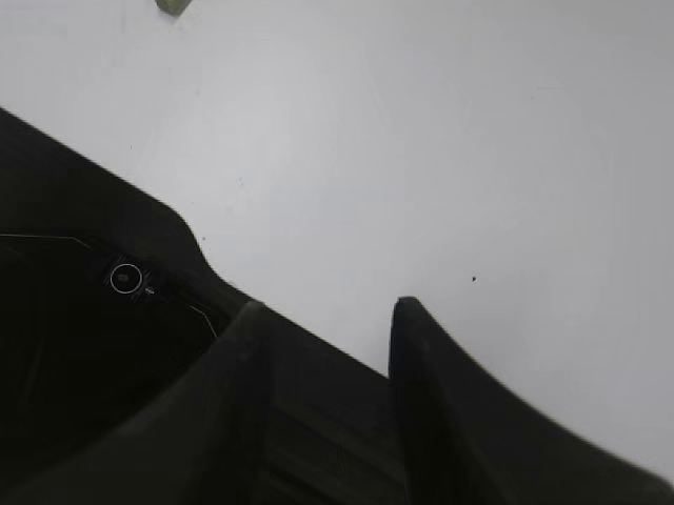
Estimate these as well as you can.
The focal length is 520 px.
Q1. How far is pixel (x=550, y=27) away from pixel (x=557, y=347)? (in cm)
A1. roughly 24.0 centimetres

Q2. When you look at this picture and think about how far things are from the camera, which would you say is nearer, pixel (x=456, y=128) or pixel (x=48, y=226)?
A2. pixel (x=456, y=128)

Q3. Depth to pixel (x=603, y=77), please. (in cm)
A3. roughly 39.7 centimetres

